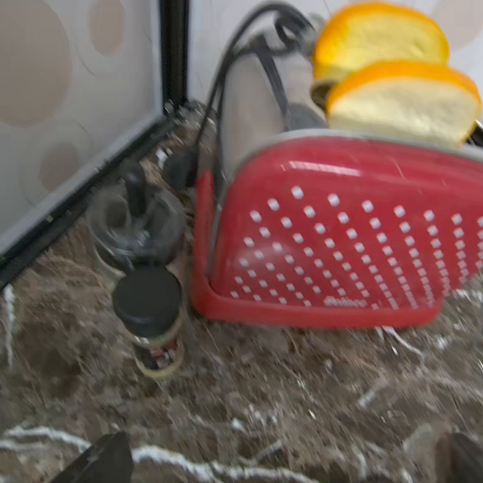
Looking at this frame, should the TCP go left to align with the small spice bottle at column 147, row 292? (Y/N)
Y
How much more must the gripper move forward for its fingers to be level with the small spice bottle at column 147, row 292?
I'd say 10.9 cm.
